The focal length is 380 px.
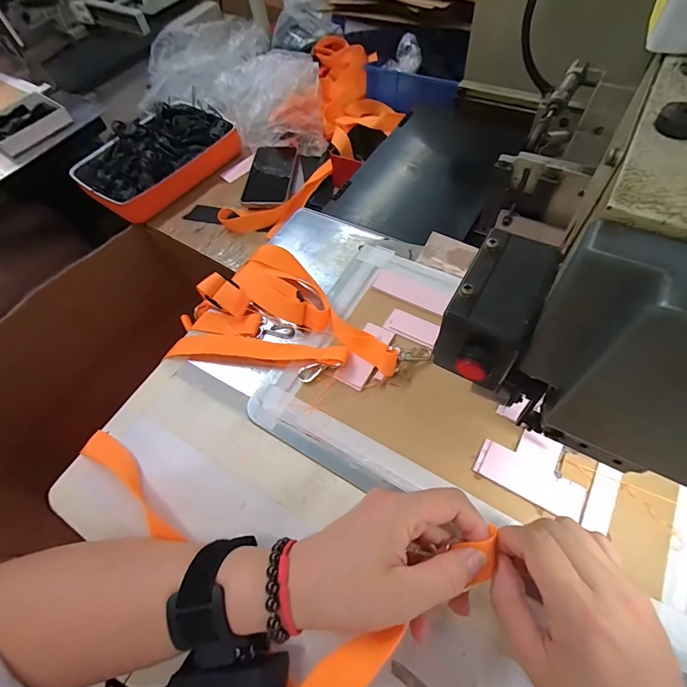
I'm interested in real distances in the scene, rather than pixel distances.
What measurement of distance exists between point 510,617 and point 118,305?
732 millimetres

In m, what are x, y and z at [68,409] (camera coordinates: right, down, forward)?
(-0.509, 0.121, 0.703)

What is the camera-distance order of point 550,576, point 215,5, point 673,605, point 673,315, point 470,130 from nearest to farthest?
1. point 673,315
2. point 550,576
3. point 673,605
4. point 470,130
5. point 215,5

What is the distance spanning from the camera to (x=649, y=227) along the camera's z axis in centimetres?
12.5

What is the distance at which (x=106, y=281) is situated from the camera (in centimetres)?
64.9

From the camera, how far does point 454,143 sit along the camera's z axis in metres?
0.54

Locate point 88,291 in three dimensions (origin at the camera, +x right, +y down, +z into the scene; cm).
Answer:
(-42.2, -8.6, 63.0)

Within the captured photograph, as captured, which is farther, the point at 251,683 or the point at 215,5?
the point at 215,5

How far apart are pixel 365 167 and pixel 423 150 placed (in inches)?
3.82

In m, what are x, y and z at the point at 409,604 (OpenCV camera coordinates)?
(0.037, 0.146, 0.212)

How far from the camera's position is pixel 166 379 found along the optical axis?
0.38 meters

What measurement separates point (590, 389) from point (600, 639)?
0.13 m

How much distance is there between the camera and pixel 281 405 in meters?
0.35

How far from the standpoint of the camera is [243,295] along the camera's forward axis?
40.0 cm

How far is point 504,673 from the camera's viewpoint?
0.25 m

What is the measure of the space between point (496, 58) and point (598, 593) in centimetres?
61.5

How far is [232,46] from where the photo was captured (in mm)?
820

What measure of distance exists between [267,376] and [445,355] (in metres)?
0.21

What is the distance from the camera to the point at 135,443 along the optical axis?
0.35m

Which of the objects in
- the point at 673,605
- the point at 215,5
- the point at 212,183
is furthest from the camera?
the point at 215,5

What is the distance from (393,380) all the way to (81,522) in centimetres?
29.0

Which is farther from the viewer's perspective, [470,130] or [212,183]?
[212,183]

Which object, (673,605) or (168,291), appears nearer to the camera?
(673,605)
